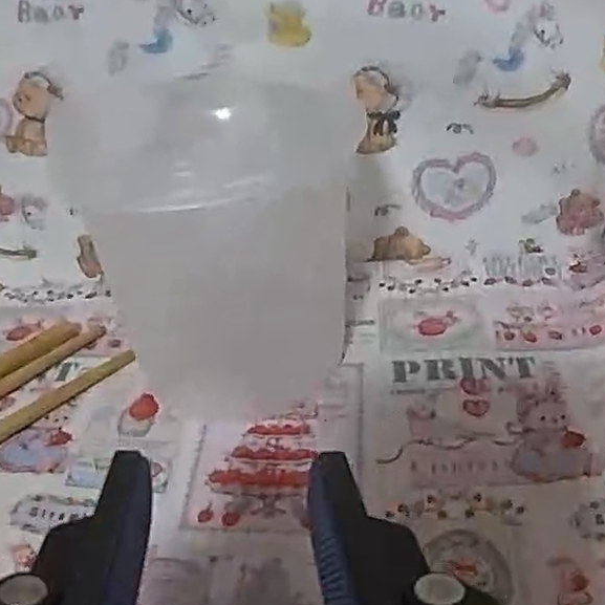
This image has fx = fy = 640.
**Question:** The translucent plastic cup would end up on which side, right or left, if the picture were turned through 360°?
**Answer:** left

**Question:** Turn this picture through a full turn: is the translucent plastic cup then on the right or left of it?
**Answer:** left

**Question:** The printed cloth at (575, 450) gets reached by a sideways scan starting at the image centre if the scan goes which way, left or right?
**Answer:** right

